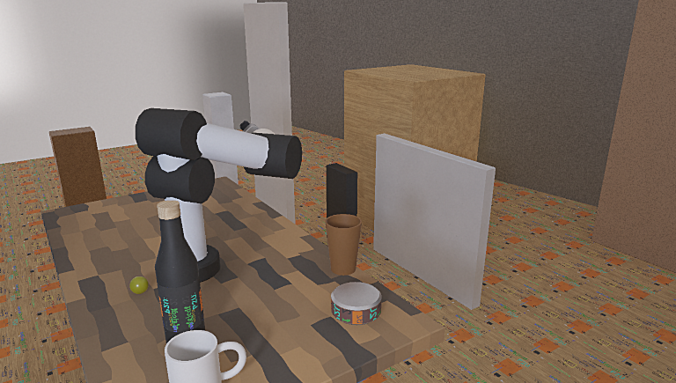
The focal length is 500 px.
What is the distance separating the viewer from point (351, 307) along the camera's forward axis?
0.80 m

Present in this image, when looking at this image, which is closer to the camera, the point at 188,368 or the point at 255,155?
the point at 188,368

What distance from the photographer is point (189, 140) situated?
0.84 metres

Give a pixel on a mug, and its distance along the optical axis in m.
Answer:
[201,372], 0.614 m

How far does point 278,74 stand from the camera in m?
2.35

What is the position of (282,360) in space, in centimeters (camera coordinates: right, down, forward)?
(-8.1, 24.8, 72.7)

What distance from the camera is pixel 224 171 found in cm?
262.4

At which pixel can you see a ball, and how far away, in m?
(139, 284), 0.880 m

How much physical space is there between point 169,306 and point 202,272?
0.709ft

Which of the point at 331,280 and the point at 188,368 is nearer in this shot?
the point at 188,368

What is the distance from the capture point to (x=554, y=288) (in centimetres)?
242.9

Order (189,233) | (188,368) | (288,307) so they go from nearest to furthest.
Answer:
(188,368)
(288,307)
(189,233)

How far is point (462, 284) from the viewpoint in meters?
2.27

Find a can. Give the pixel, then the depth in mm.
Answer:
(356, 303), 806 mm

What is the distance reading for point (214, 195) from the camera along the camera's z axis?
1368 mm

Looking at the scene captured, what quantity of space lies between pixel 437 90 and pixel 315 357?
2.10 m

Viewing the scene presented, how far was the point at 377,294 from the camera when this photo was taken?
83.1cm

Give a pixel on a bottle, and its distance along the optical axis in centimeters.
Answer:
[177, 276], 69.4 centimeters

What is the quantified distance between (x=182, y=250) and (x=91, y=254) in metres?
0.46

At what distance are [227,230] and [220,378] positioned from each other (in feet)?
1.76

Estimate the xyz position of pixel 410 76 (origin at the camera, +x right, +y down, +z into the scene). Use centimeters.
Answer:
(39.1, -62.4, 270.4)
